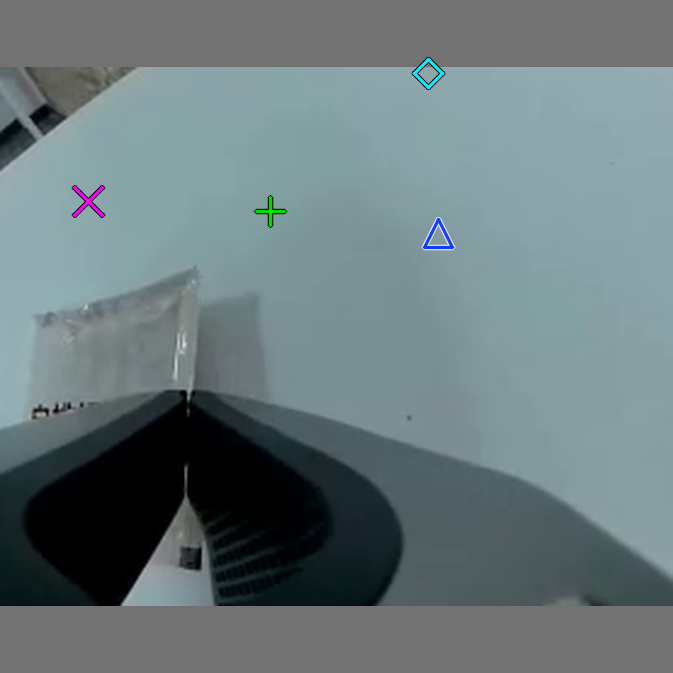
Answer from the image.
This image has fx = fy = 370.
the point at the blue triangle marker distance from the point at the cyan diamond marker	12.3 centimeters
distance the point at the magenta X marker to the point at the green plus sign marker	12.2 centimeters
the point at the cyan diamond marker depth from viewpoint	19.2 centimeters
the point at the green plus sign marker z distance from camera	15.7 centimeters
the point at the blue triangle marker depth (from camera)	14.7 centimeters
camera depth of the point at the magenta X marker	17.3 centimeters
